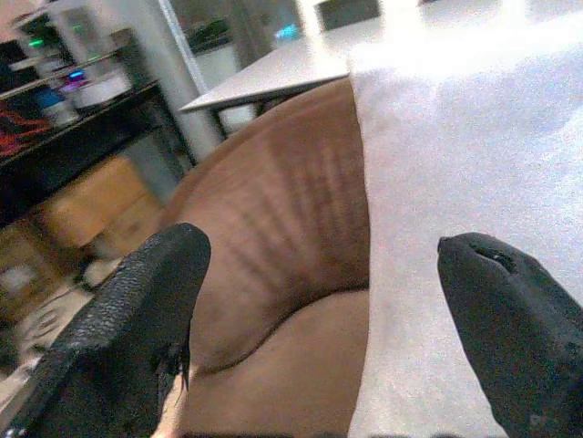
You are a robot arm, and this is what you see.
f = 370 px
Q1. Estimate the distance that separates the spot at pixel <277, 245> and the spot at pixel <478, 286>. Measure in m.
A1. roughly 0.604 m

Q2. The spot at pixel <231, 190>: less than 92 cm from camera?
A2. yes

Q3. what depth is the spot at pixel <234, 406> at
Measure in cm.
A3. roughly 59.7 cm

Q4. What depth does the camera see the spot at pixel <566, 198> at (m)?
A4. roughly 0.194 m

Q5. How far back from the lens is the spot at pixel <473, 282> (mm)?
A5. roughly 84 mm

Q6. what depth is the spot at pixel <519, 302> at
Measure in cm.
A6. roughly 6.9 cm

